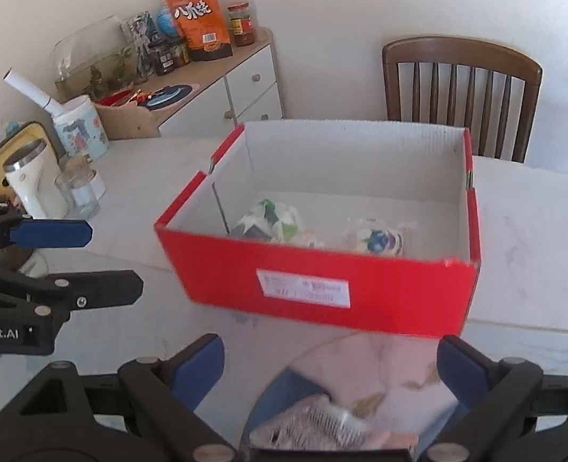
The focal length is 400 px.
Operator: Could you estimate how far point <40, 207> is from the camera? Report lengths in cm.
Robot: Somewhere near 55.1 cm.
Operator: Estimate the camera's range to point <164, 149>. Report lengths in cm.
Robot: Somewhere near 73.5 cm.
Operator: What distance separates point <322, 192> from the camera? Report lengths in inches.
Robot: It's 20.8 in away.
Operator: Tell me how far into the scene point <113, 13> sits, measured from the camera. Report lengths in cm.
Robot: Around 96.6 cm.
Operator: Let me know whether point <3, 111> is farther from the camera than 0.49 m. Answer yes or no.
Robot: yes
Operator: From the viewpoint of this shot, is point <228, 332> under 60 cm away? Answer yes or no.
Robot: yes
